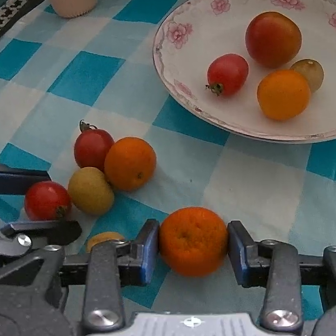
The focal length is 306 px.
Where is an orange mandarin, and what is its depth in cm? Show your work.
Position in the image: (192, 241)
Edge pixels: (193, 206), (193, 277)
Size in the image = 277 − 206 = 71 px
Real size ≈ 3.1 cm
Distance from the camera = focal length × real size ÷ size in the image = 306 × 3.1 ÷ 71 = 13.4 cm
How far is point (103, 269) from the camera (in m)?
0.08
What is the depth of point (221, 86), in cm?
19.7
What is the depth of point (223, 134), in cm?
20.4
